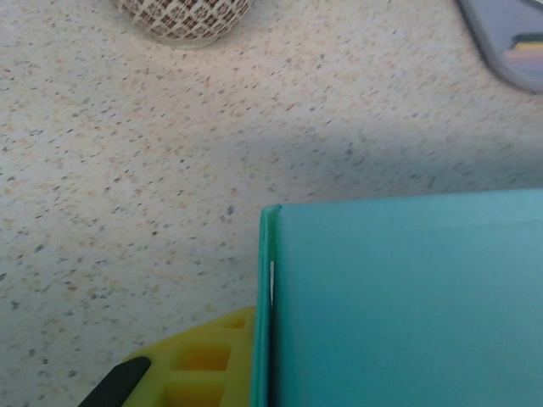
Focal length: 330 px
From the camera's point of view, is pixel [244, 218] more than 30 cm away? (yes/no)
no
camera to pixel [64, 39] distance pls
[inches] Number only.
8.6
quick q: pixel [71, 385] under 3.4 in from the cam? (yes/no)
no
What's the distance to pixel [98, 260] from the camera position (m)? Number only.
0.161
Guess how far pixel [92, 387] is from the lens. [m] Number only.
0.139
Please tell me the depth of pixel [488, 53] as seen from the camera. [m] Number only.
0.264
